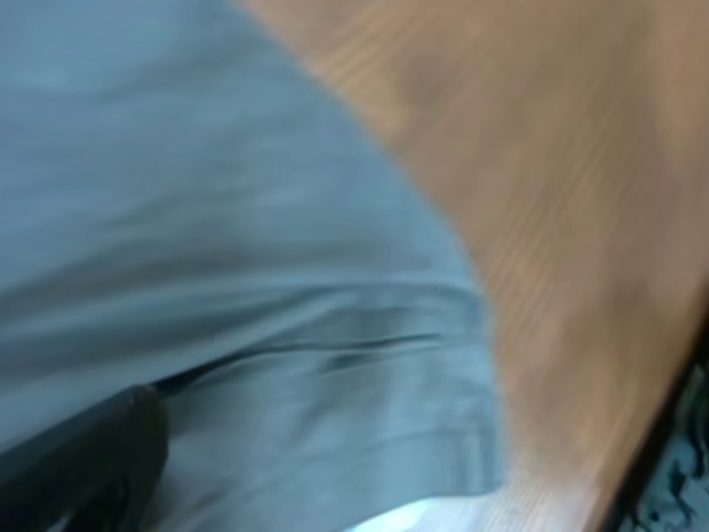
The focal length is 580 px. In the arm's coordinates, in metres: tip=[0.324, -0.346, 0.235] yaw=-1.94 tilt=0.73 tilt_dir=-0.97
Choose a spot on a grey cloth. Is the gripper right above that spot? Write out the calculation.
Grey cloth: at (151, 216)
Where the gripper would land: (237, 327)
Offset right in the image: about -0.046 m
Offset up in the image: about 0.058 m
Image right, in the arm's axes = (cos(yaw), sin(yaw)) = (cos(-1.94), sin(-1.94)) = (-0.361, -0.933)
Image up, in the arm's axes = (-sin(yaw), cos(yaw)) = (0.933, -0.361)
Move = offset right * image right + offset up * image up = -0.046 * (-0.361, -0.933) + 0.058 * (0.933, -0.361) = (0.071, 0.022) m
Goal = tip + move = (0.324, -0.346) + (0.071, 0.022) = (0.395, -0.324) m
Distance to move = sqrt(0.071^2 + 0.022^2) = 0.074 m
Lined up (within 0.02 m)? 0.074 >= 0.02, so no
